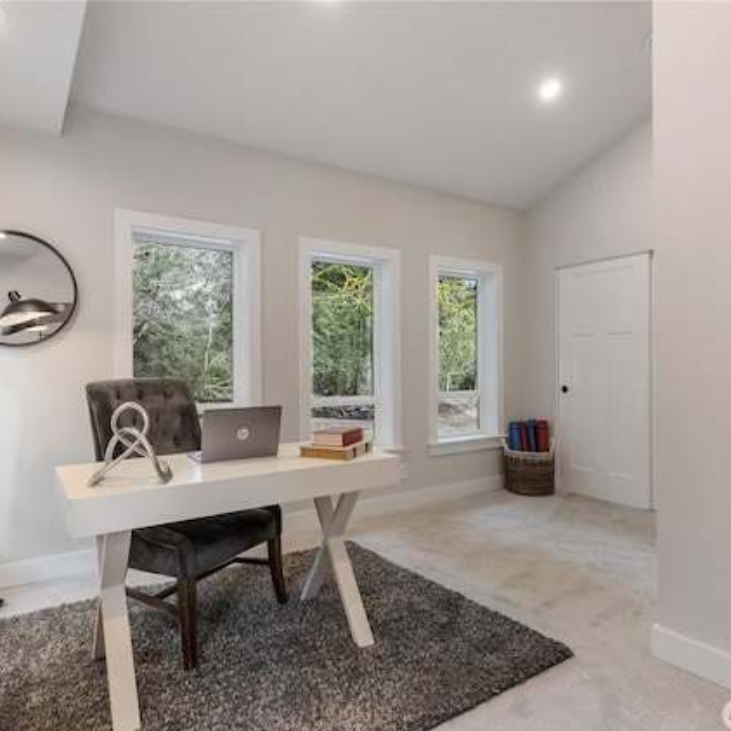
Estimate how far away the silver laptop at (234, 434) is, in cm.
191.7
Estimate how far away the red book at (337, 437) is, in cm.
198.9
